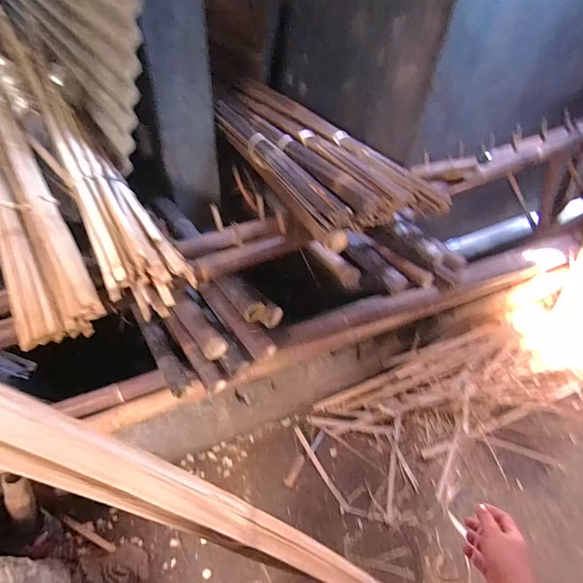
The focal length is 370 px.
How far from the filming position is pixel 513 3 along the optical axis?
1.23 meters

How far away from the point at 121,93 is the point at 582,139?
6.113 ft

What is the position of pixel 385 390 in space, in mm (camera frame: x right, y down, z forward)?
(420, 444, 1668)

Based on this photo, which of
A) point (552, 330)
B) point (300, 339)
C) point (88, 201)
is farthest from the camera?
point (552, 330)

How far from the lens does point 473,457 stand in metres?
1.58

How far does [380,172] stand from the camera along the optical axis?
1152 mm

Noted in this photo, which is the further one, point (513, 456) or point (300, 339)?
point (513, 456)

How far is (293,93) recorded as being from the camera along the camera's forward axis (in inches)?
73.46

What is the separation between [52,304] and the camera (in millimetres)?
784

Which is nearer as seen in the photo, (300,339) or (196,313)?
(196,313)

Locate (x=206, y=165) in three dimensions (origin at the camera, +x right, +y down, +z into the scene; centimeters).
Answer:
(-33.6, -49.7, 146.8)

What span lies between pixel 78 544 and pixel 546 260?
2.24 meters

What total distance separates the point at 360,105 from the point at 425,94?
34.9 cm

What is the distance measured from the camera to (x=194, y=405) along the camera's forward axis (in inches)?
53.34

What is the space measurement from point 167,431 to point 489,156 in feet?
5.10

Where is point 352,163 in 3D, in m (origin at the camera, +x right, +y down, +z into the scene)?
(0.189, -0.394, 1.148)

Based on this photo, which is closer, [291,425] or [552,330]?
[291,425]

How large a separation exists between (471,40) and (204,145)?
1022mm

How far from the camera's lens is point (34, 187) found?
103.6 centimetres

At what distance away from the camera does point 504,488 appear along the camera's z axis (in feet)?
4.97

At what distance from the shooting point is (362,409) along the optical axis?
1662 mm

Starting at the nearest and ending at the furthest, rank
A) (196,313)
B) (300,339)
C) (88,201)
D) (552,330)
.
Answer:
(88,201), (196,313), (300,339), (552,330)

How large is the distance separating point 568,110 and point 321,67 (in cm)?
105.5
